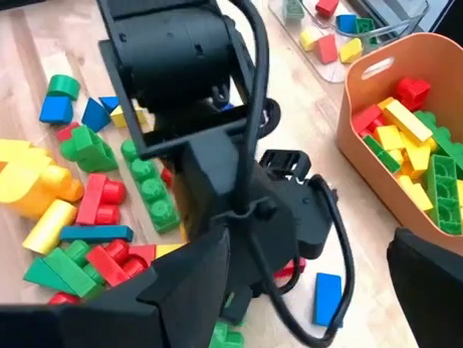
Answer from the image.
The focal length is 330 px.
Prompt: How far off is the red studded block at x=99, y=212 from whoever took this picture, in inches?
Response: 14.8 inches.

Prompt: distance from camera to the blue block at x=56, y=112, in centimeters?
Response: 42.9 centimeters.

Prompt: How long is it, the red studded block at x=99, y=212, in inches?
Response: 2.2 inches.

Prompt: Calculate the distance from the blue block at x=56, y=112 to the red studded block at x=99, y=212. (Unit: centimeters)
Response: 16.5 centimeters.

